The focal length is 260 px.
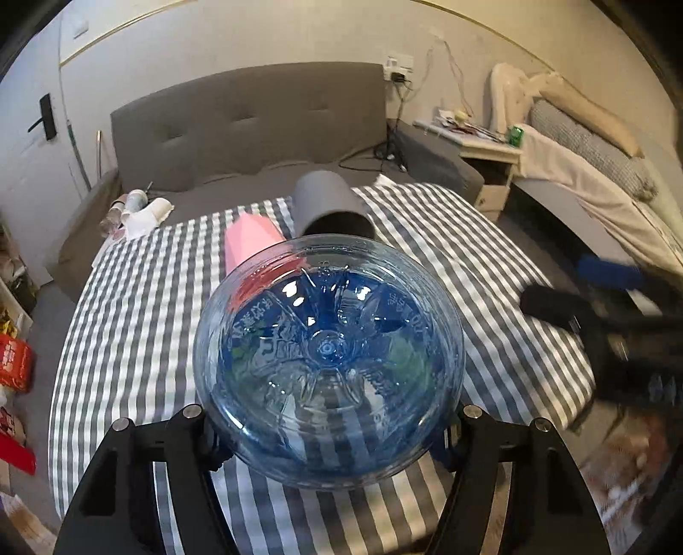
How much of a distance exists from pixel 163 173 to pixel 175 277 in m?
0.88

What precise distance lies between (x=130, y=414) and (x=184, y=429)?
0.15 m

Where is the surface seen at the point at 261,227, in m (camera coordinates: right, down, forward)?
(-0.059, -0.054, 0.209)

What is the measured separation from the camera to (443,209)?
1.132 ft

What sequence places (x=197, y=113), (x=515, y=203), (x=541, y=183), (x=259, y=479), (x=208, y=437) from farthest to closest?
(x=515, y=203) → (x=541, y=183) → (x=197, y=113) → (x=259, y=479) → (x=208, y=437)

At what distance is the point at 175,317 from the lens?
0.701ft

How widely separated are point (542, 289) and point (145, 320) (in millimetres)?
303

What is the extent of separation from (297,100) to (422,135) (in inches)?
19.96

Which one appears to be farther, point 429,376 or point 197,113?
point 197,113

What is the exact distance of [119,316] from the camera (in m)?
0.21

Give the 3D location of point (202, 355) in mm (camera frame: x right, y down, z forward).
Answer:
(-44, 21, 80)

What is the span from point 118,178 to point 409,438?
4.121 ft

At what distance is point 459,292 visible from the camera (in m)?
0.23

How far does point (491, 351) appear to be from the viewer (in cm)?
18.8

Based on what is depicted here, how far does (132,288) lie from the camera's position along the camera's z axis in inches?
9.37

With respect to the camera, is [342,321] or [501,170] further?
[501,170]

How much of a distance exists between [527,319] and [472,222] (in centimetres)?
17.0

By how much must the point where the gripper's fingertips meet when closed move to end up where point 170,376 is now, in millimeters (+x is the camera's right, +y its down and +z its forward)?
(-128, 32, 43)

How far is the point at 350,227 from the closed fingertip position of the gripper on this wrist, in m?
0.16

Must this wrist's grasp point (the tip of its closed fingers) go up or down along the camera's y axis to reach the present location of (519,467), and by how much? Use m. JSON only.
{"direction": "down", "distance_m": 0.022}

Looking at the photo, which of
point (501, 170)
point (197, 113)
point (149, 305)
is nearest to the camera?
point (149, 305)

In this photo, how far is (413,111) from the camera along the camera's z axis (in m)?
1.04

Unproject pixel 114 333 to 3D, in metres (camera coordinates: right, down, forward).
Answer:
(-0.220, 0.041, 0.196)

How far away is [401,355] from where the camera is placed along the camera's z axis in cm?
8.1

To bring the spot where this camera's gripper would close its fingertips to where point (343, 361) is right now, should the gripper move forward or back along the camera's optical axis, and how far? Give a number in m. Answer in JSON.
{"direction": "back", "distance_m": 0.047}

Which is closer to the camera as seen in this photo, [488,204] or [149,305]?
[149,305]

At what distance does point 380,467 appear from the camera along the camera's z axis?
0.208ft
